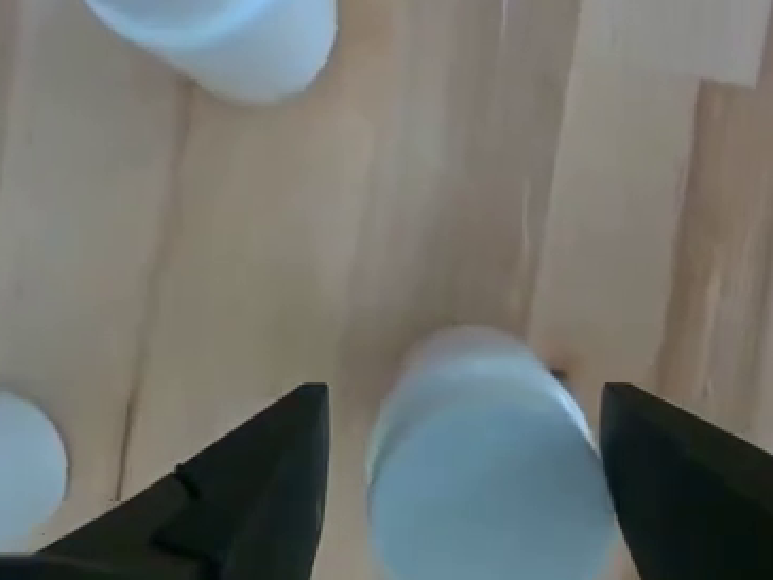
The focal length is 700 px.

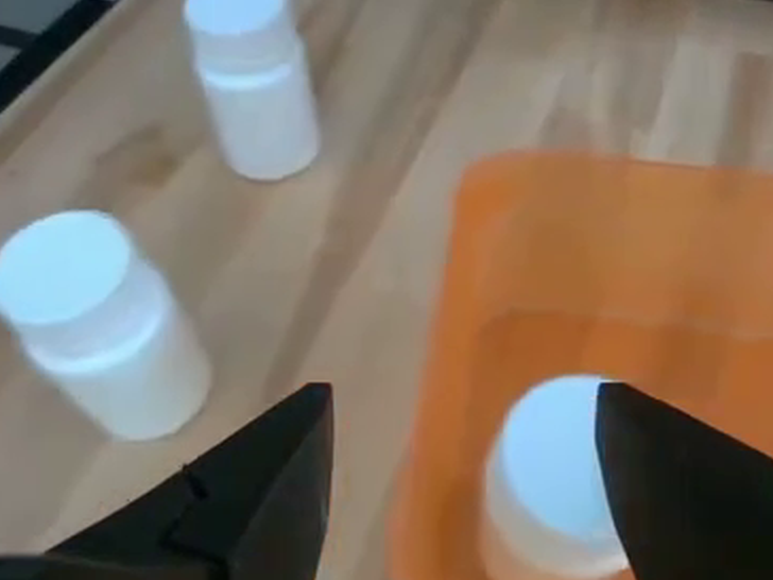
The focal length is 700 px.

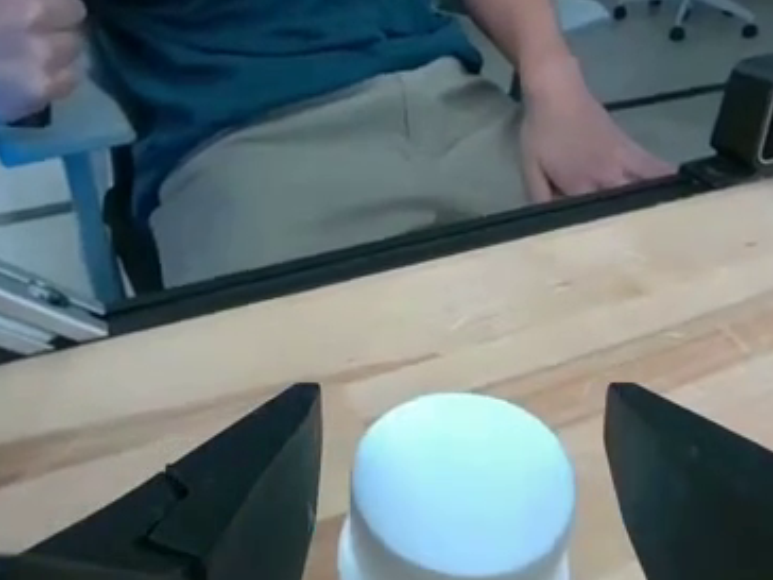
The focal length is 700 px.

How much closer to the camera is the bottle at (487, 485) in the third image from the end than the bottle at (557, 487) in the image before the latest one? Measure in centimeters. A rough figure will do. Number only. 4
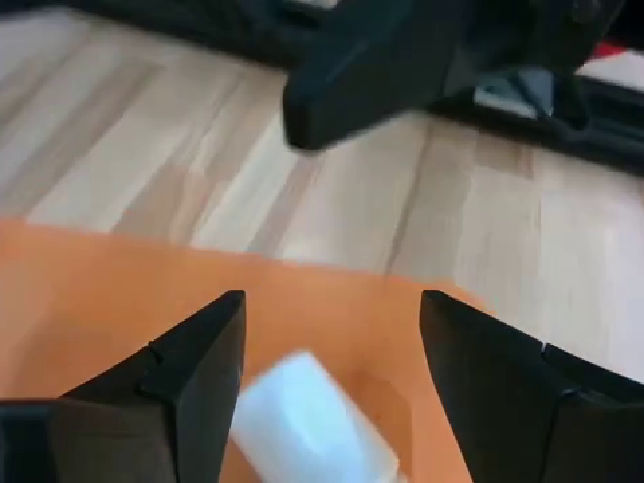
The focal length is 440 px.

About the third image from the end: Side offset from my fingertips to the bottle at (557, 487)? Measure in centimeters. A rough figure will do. 2 right
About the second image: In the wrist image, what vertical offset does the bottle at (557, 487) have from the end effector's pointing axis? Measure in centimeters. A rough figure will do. 3 down
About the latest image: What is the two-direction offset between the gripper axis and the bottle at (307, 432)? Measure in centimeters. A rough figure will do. 1 left, then 5 down
